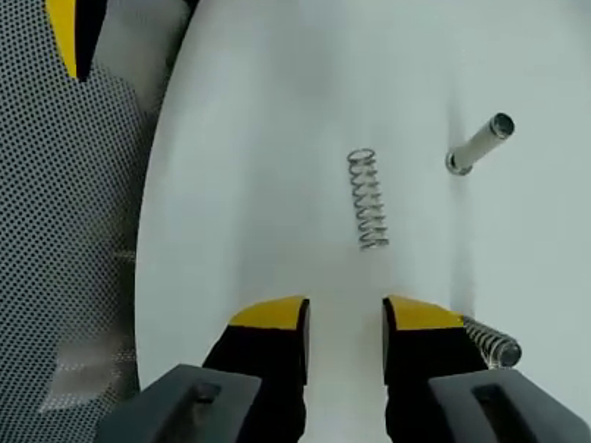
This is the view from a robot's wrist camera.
[INFO] the spot at pixel (157,217) camera depth: 18 centimetres
[INFO] the spot at pixel (241,178) depth from viewpoint: 18 centimetres
[INFO] the spot at pixel (313,275) depth (from camera): 17 centimetres
